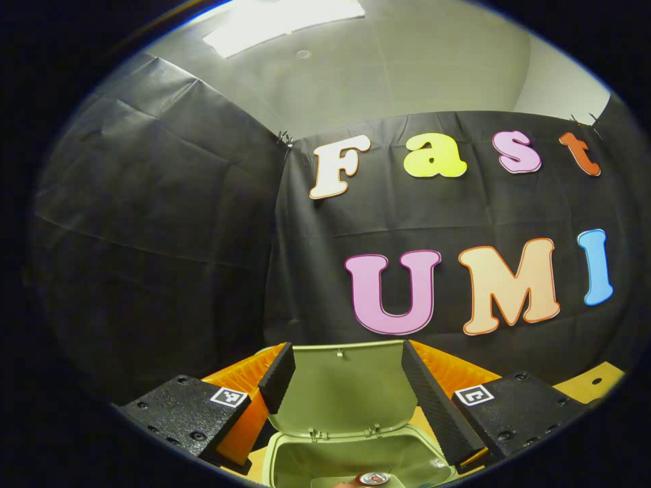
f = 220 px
Measured point to point, the point at x=380, y=267 and the upright lid located at x=347, y=390 are 49.9 cm apart.
The range from the camera to the upright lid located at x=347, y=390 is 17.5 cm.
The range from the camera to the point at x=253, y=291 is 72.7 cm.
